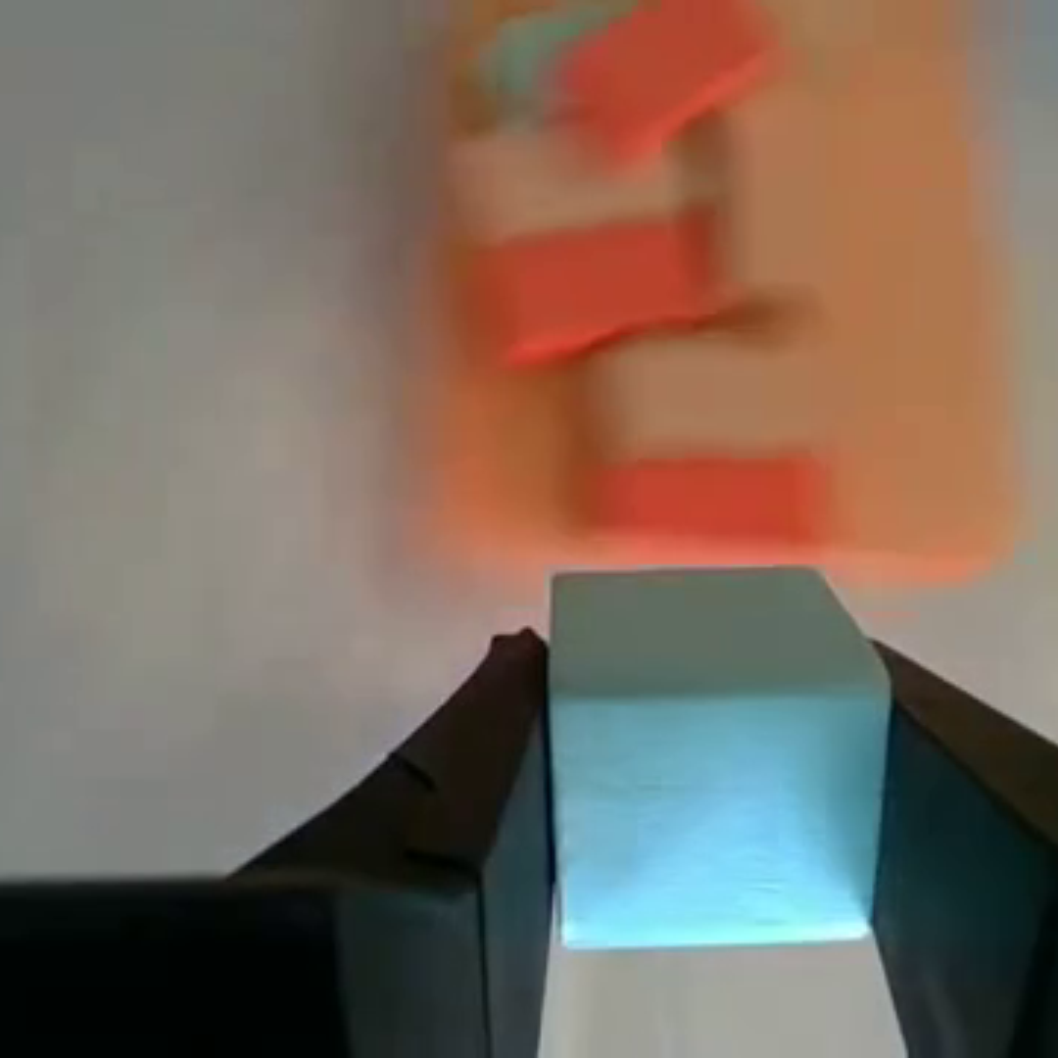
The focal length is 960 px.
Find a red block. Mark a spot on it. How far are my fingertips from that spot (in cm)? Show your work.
Where the fingertips would meet: pixel (684, 696), depth ≈ 10.9 cm
Red block: pixel (595, 283), depth ≈ 23.6 cm
Ahead = object depth - fingertip depth = 23.6 - 10.9 = 12.7 cm
Right of the fingertips ≈ -1.0 cm
Down from the fingertips ≈ -8.0 cm
Distance = sqrt(ahead^2 + right^2 + down^2) = sqrt(12.7^2 + (-1.0)^2 + (-8.0)^2) = 15.0 cm
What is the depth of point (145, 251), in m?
0.224
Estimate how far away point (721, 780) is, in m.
0.087
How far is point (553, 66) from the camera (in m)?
0.243
